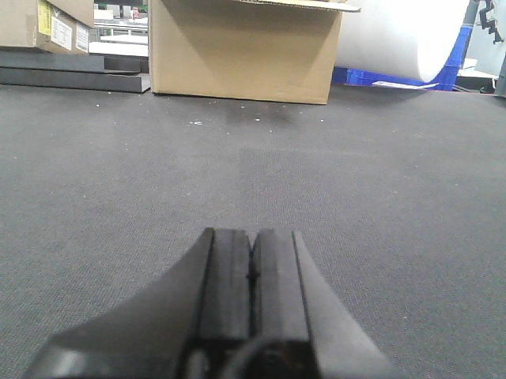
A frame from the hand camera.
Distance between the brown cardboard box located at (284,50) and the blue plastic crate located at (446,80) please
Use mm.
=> About 975 mm.
